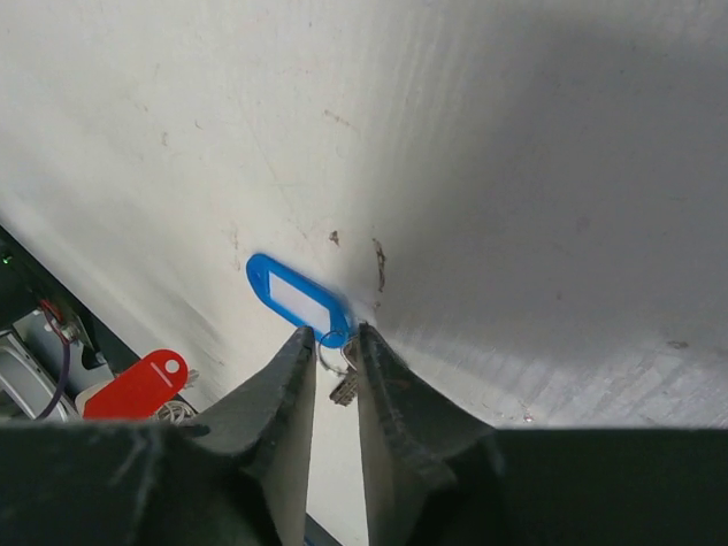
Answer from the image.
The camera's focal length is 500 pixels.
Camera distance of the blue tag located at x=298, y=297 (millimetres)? 166
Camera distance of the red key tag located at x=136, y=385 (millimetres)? 209
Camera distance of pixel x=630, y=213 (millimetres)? 87
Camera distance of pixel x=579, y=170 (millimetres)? 89
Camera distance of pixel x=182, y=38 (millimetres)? 136
